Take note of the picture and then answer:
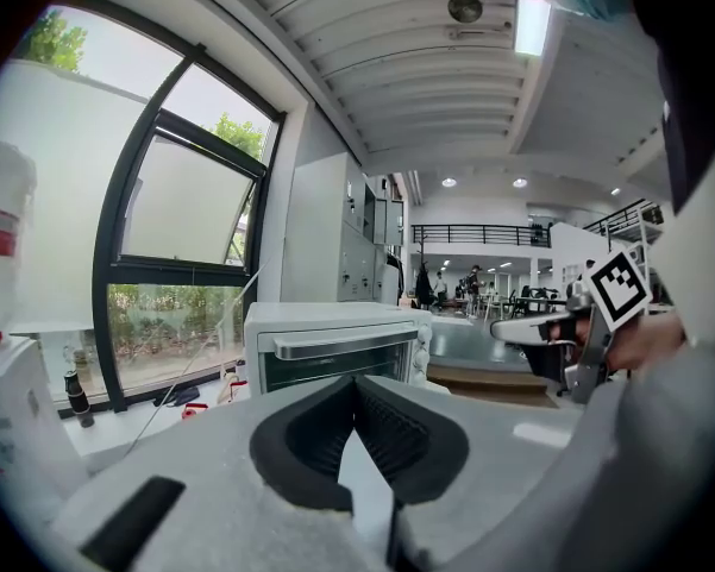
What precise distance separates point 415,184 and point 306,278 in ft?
21.964

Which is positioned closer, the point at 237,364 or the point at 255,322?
the point at 255,322

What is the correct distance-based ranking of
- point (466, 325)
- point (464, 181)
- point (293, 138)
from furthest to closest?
point (464, 181) > point (466, 325) > point (293, 138)

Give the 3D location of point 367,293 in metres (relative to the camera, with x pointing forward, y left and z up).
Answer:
(1.343, -0.072, -0.053)

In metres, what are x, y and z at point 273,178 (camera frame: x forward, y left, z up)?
(1.180, 0.640, 0.824)

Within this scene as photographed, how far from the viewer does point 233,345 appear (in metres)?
1.144

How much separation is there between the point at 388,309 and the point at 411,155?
7.827 ft

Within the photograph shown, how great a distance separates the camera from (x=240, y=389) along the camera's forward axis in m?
0.483

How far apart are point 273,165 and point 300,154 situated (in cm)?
24.9

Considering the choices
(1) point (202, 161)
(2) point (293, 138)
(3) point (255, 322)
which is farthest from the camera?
(2) point (293, 138)

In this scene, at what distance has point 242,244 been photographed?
119.4 cm

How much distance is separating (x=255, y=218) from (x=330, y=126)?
4.195 feet

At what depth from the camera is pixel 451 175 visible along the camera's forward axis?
566.3cm

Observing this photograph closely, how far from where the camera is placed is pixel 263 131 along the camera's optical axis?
44.97 inches

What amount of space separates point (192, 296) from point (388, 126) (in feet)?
8.309

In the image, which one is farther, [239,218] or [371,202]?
[371,202]

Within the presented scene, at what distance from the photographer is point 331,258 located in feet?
3.111

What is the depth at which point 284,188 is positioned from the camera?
1.119 metres

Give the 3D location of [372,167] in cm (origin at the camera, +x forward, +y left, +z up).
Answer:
(218.9, -21.7, 161.9)

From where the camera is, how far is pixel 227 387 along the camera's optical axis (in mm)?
830

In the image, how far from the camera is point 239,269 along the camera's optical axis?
1084 millimetres

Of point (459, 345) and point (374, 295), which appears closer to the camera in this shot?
point (374, 295)

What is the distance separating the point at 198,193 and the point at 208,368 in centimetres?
115.8
